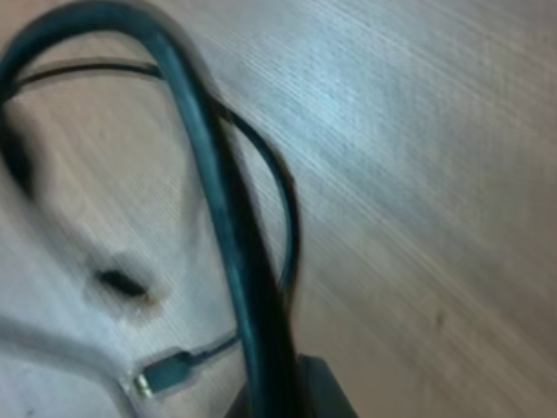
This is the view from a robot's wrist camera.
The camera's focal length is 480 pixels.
Question: the spot at (249, 157) vs the spot at (323, 387), which is further away
Reply in plain English.
Answer: The spot at (249, 157), it's more distant.

Question: Find the distance between the spot at (427, 104) and the camera. Reply in plain English.
Answer: It's about 207 millimeters away.

Question: I'd like to know which is nearer the camera: the spot at (178, 301) or the spot at (372, 380). Reply in plain English.
Answer: That would be the spot at (372, 380).

Question: How long would a straight line from the spot at (427, 104) to the spot at (249, 157) be? Reply in plain English.
Answer: I'd say 91 millimeters.

Question: Report the depth value at the spot at (363, 214). Reply in plain English.
Answer: The depth is 212 millimeters.

Question: Checking: how far is the spot at (57, 98) from the spot at (372, 380)? Reply in plain English.
Answer: approx 267 millimeters

Question: Work out how far the spot at (57, 98) is from the camera's viewpoint. Reply in plain English.
Answer: The camera is 324 millimeters from the spot at (57, 98).

